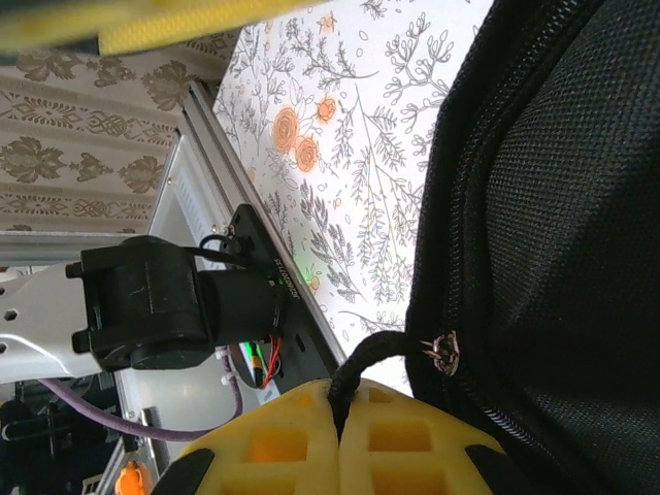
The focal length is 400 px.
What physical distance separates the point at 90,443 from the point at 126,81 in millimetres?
2708

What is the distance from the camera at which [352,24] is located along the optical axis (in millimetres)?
290

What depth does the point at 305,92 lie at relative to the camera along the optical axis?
0.331 m

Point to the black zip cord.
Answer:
(363,353)

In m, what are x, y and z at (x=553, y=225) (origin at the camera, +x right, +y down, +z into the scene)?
(0.041, -0.004, 0.075)

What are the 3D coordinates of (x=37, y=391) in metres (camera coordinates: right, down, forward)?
(-2.008, 0.980, 2.705)

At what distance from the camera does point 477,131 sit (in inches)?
3.43

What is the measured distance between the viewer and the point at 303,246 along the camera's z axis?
333 millimetres

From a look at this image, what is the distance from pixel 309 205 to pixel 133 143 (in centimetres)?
33.9

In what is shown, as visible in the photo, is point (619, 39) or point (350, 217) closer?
point (619, 39)

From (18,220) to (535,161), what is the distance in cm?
65.0

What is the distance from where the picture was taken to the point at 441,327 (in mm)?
94

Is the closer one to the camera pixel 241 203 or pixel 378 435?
pixel 378 435

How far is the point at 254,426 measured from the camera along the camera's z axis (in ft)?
0.229

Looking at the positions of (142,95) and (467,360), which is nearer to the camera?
(467,360)

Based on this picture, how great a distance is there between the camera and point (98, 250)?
262mm

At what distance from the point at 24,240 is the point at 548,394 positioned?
0.664 m

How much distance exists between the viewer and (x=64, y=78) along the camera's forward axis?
44.0 centimetres
